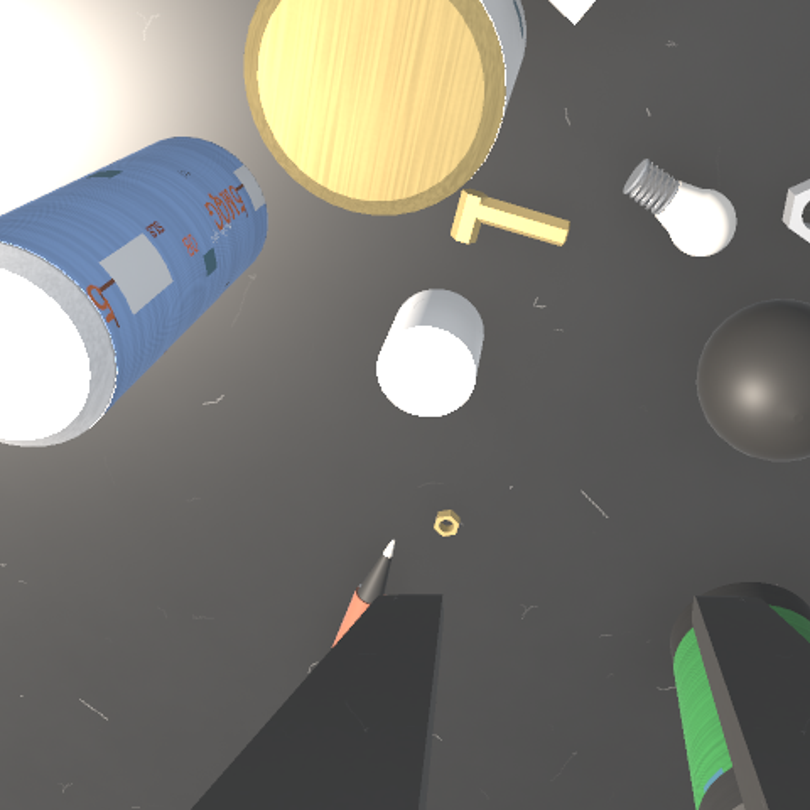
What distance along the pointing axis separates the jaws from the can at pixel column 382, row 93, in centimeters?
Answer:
9.5
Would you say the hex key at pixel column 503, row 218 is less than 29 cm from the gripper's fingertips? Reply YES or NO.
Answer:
YES
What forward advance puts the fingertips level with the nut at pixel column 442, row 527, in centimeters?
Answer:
23.7
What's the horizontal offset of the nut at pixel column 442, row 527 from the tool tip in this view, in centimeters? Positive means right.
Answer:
-3.4
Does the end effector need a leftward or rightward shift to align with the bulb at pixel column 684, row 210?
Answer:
right
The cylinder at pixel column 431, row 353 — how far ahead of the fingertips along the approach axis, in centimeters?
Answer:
19.7
